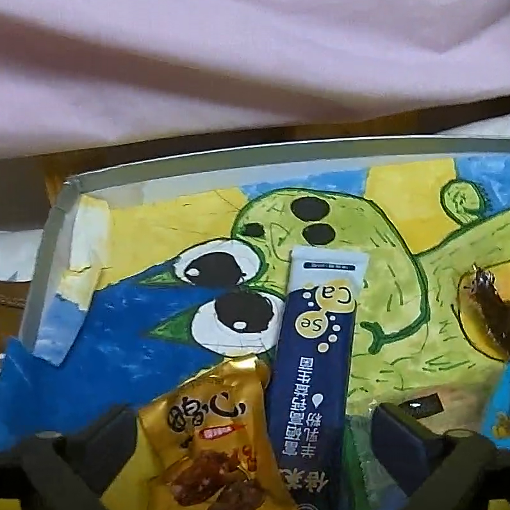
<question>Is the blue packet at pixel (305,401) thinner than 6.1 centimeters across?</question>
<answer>yes</answer>
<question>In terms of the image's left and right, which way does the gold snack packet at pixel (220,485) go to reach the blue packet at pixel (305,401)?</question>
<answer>right</answer>
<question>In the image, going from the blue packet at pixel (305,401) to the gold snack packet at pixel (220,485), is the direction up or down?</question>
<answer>down</answer>
